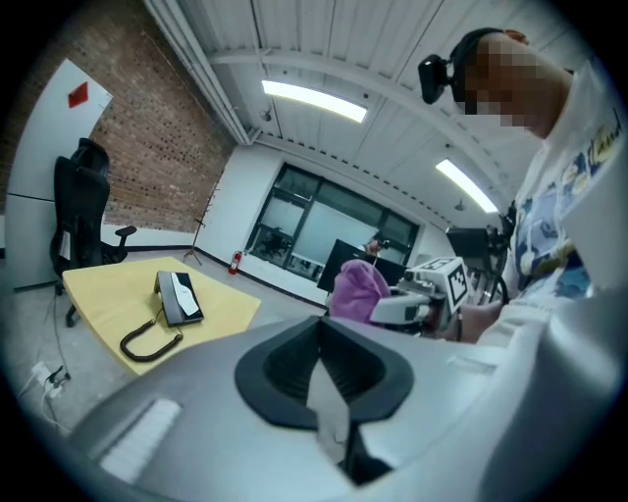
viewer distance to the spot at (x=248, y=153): 271.6 centimetres.
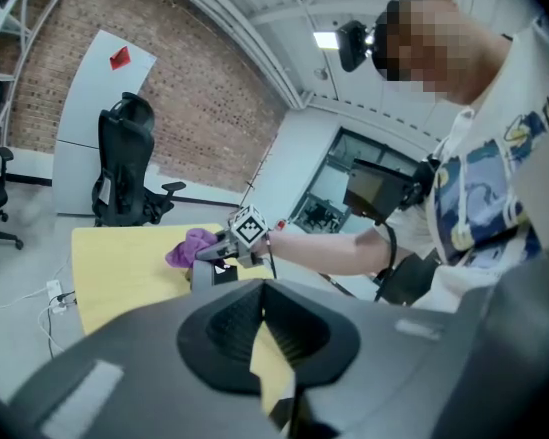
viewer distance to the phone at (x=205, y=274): 30.7 centimetres.
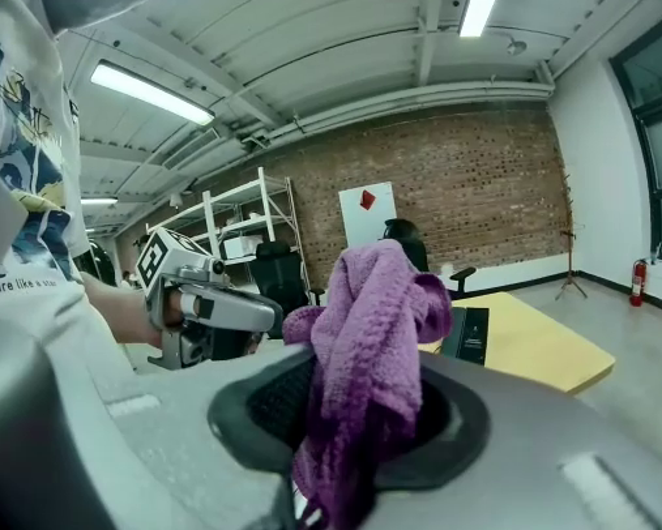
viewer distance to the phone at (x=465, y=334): 44.3 centimetres.
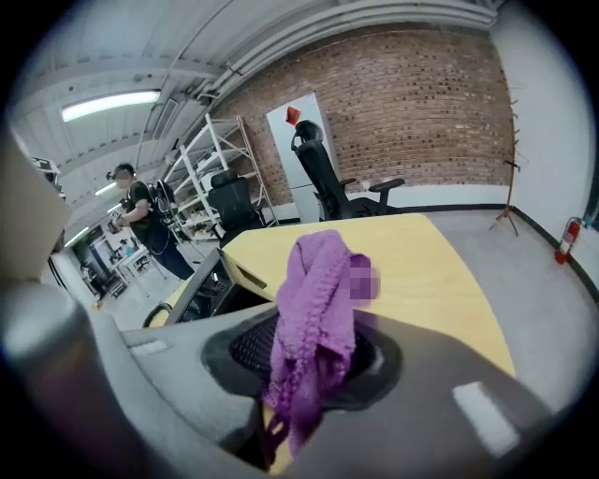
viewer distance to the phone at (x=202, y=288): 13.2 centimetres.
